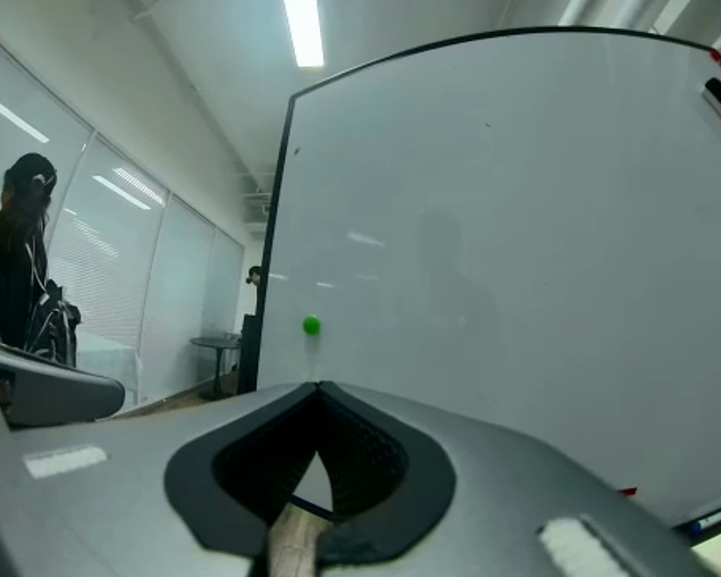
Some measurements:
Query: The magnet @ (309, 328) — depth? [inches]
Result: I'd say 15 in.
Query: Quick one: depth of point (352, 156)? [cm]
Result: Point (352, 156) sits about 40 cm away.
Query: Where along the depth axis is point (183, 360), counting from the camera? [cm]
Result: 240 cm from the camera.
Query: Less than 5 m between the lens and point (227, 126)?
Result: Yes.
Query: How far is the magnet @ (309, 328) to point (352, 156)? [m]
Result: Just about 0.32 m.
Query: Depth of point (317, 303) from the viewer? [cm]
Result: Depth: 39 cm.
